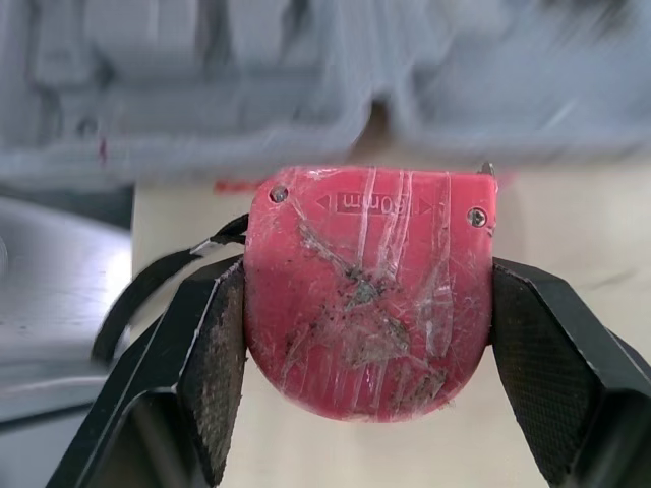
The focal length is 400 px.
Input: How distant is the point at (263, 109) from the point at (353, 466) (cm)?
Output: 10 cm
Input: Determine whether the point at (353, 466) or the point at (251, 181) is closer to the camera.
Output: the point at (353, 466)
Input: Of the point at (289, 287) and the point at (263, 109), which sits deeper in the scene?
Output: the point at (263, 109)
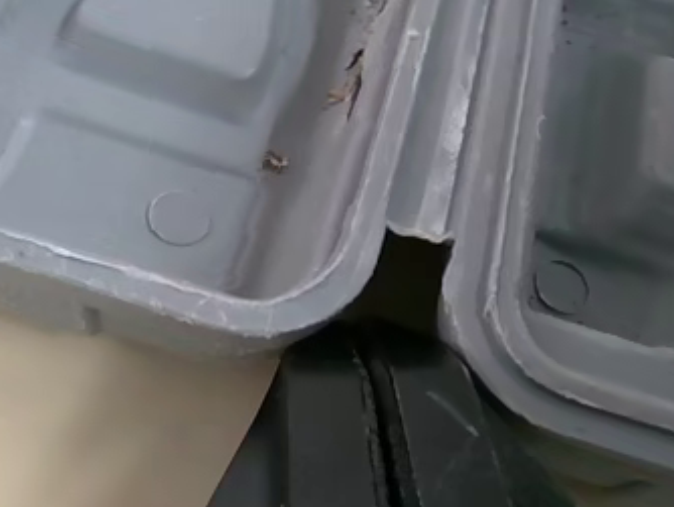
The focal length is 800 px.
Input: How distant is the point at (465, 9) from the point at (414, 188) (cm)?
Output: 3 cm
